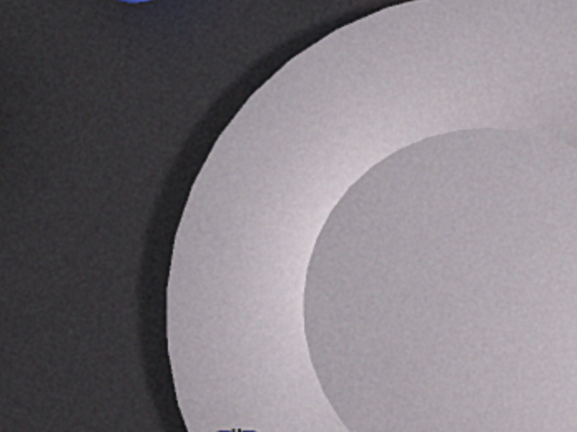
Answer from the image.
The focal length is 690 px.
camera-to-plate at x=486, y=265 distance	26 cm.
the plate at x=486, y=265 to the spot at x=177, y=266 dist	11 cm.
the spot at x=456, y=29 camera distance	27 cm.
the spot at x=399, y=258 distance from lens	27 cm.
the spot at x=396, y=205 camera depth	27 cm.
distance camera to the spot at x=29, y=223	28 cm.
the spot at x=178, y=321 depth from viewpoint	26 cm.
